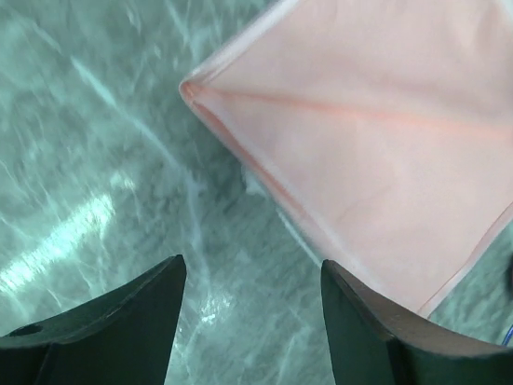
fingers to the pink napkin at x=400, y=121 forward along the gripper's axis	15 cm.
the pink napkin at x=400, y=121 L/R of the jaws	Right.
